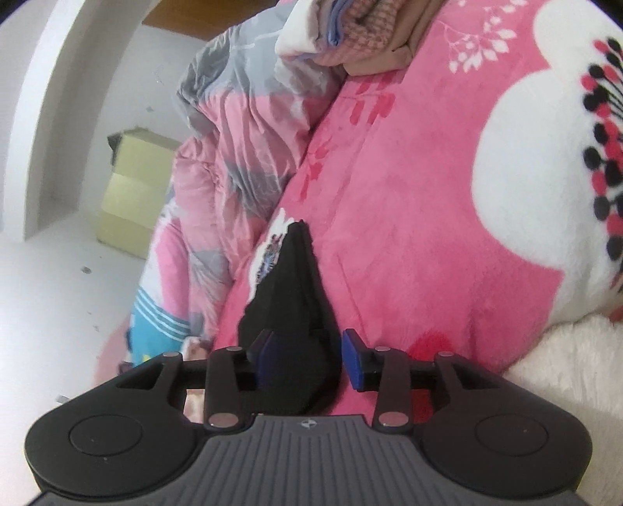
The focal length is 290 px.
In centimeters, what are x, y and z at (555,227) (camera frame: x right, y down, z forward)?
(9.8, -1.6, 8.4)

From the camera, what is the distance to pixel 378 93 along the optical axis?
32.4cm

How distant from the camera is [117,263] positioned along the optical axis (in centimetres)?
212.0

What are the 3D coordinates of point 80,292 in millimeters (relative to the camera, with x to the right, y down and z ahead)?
(-1692, 180, 1658)

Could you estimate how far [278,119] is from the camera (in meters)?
0.548

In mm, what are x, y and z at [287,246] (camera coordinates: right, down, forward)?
(-29, -27, 379)

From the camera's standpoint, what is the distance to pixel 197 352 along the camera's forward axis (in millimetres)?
814

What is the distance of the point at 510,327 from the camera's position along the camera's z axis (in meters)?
0.096

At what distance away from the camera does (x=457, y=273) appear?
0.125 metres

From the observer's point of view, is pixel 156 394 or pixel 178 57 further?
pixel 178 57

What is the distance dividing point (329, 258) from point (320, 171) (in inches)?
8.78

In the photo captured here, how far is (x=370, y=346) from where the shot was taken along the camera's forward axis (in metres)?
0.166

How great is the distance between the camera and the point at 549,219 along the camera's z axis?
0.086 m

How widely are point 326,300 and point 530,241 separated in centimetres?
17.0

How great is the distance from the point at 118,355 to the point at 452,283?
188.6 centimetres

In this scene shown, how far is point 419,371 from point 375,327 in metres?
0.087

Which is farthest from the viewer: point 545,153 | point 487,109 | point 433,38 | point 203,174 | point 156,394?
point 203,174

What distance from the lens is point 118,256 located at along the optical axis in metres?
2.184

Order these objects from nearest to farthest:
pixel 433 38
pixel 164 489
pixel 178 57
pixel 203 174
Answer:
pixel 164 489 → pixel 433 38 → pixel 203 174 → pixel 178 57

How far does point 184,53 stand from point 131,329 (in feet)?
7.552

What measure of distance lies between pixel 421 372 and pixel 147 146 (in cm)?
242.9
